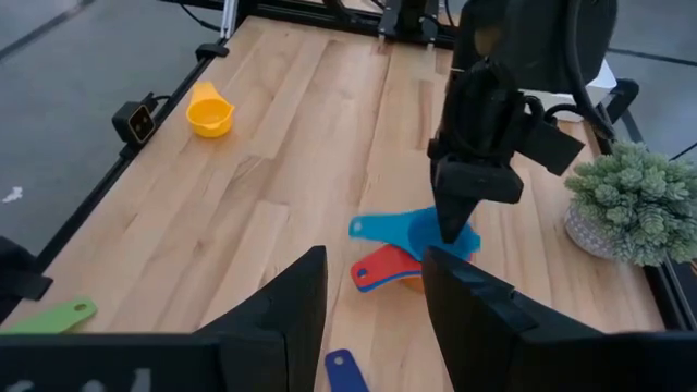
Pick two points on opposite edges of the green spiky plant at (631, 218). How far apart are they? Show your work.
Physical span ~ 13.8 cm
Edges: (631, 143), (631, 261)
Span in the image = 261 - 143 = 118 px
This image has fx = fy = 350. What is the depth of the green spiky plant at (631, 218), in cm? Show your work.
Depth = focal length * physical span / span in the image = 350 * 13.8 / 118 = 40.9 cm
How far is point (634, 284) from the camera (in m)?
0.451
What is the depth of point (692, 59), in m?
2.713
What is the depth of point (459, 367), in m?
0.080
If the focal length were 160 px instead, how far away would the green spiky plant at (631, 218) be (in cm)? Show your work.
Depth = focal length * physical span / span in the image = 160 * 13.8 / 118 = 18.7 cm
